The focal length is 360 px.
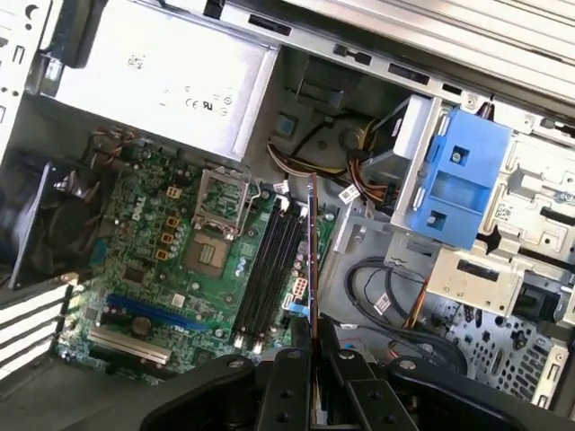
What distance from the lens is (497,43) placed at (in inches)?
8.33

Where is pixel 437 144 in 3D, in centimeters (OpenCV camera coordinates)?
(9.6, -4.9, 22.9)

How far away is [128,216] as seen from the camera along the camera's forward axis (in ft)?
1.240

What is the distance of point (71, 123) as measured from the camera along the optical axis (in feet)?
0.905

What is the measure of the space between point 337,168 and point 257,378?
0.986 feet

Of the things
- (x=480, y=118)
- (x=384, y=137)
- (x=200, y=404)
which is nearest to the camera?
(x=200, y=404)

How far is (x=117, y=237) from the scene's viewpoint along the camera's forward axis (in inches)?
14.94

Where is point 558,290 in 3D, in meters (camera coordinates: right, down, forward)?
(0.184, 0.048, 0.239)

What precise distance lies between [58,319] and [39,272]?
148 millimetres

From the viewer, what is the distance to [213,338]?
38.6 centimetres

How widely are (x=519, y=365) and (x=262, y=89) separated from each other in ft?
0.900

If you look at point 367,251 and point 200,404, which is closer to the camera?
point 200,404

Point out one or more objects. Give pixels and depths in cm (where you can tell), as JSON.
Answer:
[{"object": "blue drive bracket", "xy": [464, 179], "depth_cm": 22.4}, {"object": "ram", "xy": [312, 257]}]

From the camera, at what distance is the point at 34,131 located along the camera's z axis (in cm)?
23.8

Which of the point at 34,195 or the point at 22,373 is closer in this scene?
the point at 34,195

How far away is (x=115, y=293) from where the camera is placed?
1.253ft

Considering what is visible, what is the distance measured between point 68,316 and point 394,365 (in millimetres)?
391

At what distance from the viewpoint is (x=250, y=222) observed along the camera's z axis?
1.243 feet
